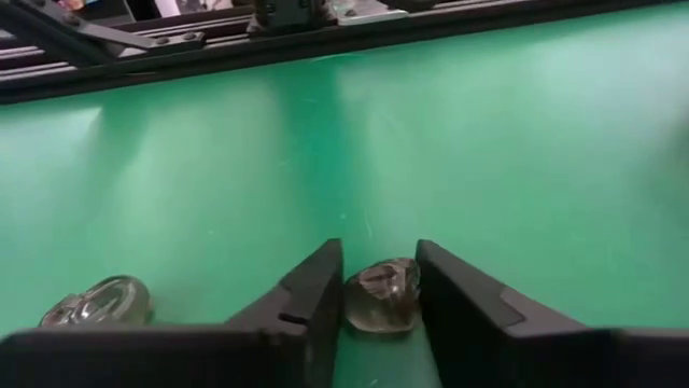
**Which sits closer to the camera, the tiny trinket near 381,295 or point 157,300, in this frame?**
The tiny trinket near 381,295

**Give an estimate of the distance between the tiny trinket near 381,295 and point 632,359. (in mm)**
Approx. 66 millimeters

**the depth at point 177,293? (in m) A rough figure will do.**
Approx. 0.12 meters

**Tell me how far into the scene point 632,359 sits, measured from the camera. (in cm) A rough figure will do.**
Approx. 3 centimeters

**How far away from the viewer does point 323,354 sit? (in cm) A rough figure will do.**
Approx. 7 centimeters

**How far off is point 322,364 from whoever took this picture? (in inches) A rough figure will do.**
Approx. 3 inches

